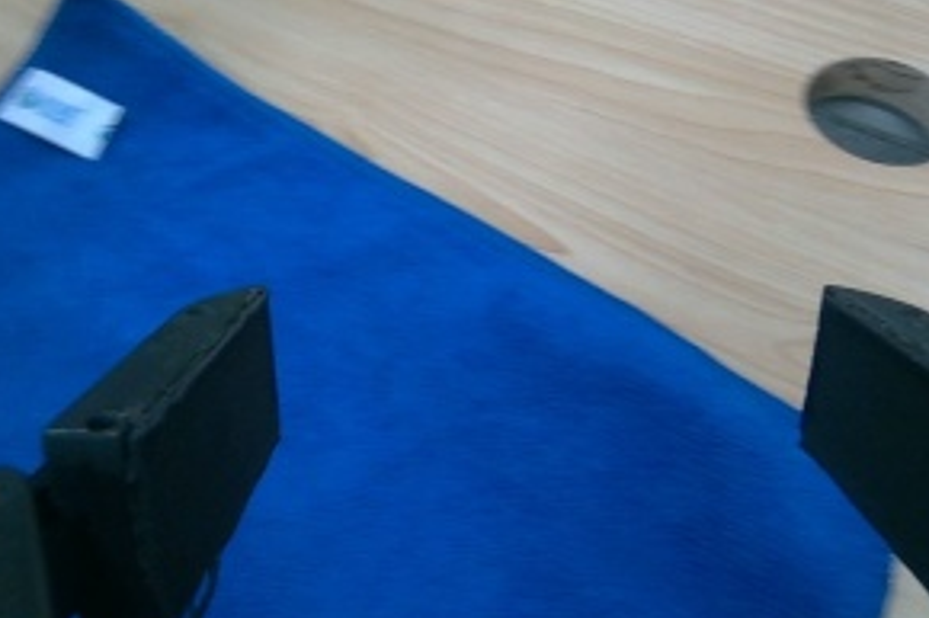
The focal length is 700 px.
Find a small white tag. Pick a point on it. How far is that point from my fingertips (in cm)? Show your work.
Where the fingertips would meet: at (536, 331), depth ~ 11.2 cm
Small white tag: at (46, 107), depth ~ 23.1 cm
Forward = object depth - fingertip depth = 23.1 - 11.2 = 11.9 cm
Right of the fingertips ~ -15.5 cm
Down from the fingertips ~ -6.6 cm
Total distance = sqrt(forward**2 + right**2 + down**2) = sqrt(11.9**2 + (-15.5)**2 + (-6.6)**2) = 20.6 cm
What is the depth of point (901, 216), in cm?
20.6
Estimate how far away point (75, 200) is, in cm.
22.5
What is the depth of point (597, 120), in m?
0.233
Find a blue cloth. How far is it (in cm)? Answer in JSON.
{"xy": [542, 494], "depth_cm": 16.7}
